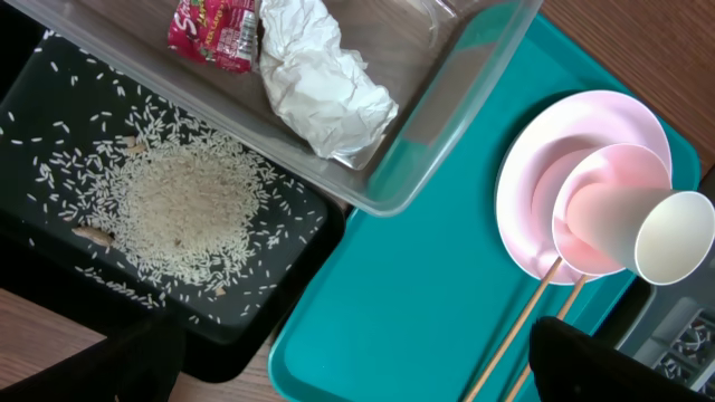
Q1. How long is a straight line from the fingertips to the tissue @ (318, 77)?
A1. 19.5 cm

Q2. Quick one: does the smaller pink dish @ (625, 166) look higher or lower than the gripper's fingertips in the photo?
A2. higher

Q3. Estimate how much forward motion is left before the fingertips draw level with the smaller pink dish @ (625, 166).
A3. 24.2 cm

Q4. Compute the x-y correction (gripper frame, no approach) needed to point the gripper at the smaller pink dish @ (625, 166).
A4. 24.6 cm to the right / 4.5 cm down

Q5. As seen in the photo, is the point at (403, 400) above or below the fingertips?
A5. below

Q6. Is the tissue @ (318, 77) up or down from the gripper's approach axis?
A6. up

